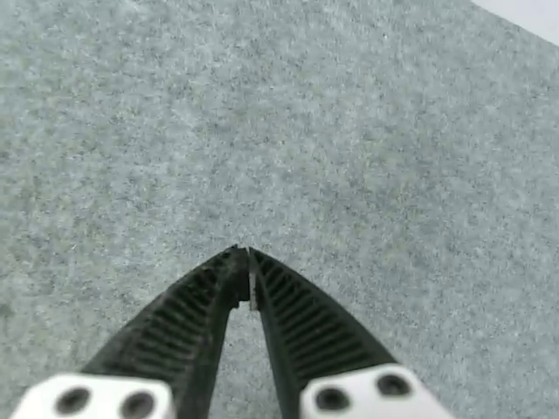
Straight-line distance, point column 310, row 343 to point column 72, row 326? Measure in centimeters. Answer in JSON.
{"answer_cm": 19.1}
How far does point column 133, row 50 lie from the point of view of this shot? Measure in centimeters. Answer in JSON.
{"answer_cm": 24.6}
Which is further off, point column 310, row 343 or point column 71, row 223? Answer in JSON.
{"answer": "point column 71, row 223"}
